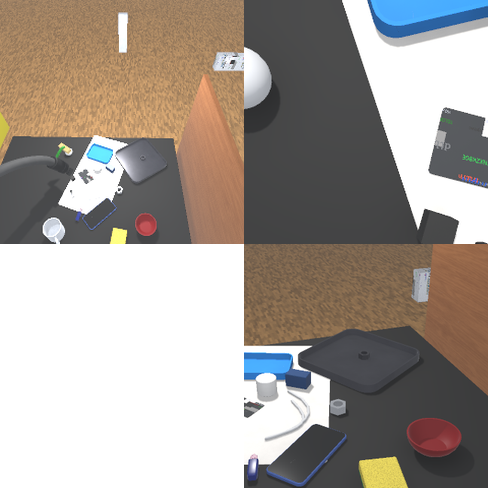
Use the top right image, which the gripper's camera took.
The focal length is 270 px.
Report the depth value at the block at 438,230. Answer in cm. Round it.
~17cm
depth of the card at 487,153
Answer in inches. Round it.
~8in
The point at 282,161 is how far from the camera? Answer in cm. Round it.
~21cm
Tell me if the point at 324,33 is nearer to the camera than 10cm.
No
